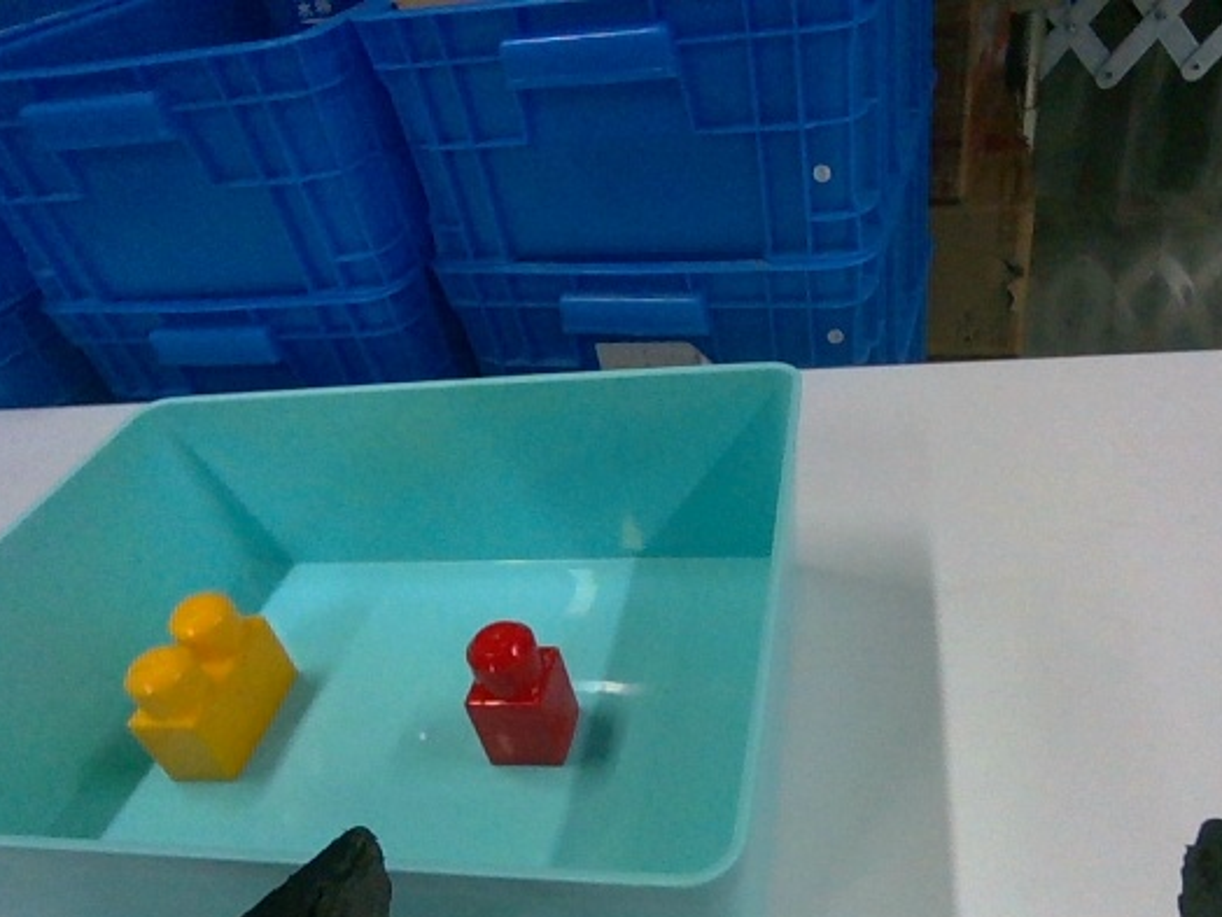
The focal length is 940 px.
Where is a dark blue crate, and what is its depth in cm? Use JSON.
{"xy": [176, 348], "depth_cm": 72.0}
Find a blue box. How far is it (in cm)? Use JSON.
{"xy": [605, 512], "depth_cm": 43.4}
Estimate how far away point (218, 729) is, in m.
0.376
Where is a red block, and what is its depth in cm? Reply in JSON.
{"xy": [523, 701], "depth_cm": 34.7}
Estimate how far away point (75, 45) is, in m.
0.654
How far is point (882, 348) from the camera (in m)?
0.674
